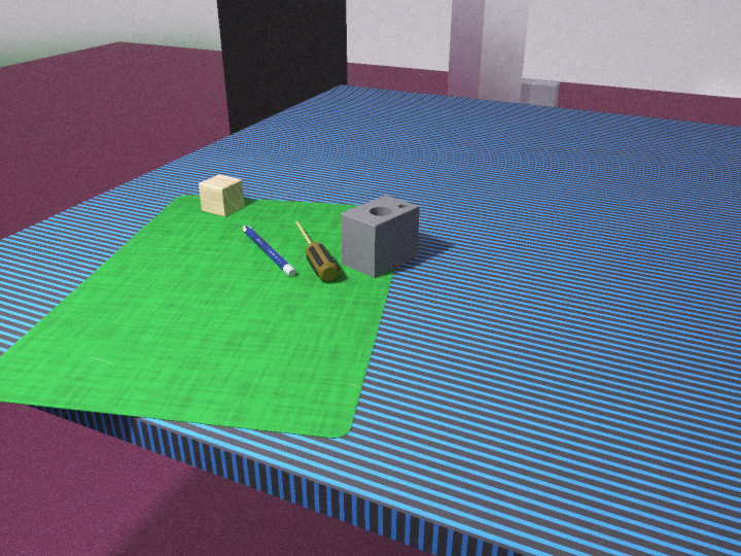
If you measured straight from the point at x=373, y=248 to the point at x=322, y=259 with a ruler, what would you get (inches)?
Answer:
1.9 inches
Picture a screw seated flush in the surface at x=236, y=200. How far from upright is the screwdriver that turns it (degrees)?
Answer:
90 degrees
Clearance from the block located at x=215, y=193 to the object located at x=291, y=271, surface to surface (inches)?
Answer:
1.7 inches
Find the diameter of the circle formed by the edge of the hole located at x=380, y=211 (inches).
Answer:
0.9 inches
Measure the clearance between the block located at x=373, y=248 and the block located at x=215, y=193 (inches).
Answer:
7.0 inches
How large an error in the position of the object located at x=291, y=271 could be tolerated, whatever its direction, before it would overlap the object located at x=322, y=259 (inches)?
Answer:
0.6 inches
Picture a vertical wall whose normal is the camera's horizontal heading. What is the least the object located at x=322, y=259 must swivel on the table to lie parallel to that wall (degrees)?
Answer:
71 degrees
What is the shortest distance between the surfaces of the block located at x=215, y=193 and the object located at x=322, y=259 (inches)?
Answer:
3.6 inches
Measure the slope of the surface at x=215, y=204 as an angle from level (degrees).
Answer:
90 degrees
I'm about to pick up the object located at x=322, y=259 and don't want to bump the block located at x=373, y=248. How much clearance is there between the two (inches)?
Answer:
0.4 inches
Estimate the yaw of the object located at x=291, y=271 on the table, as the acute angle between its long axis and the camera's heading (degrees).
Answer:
31 degrees
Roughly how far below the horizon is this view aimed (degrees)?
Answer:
28 degrees
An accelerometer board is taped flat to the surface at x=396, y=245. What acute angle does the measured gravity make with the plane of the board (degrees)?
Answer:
0 degrees
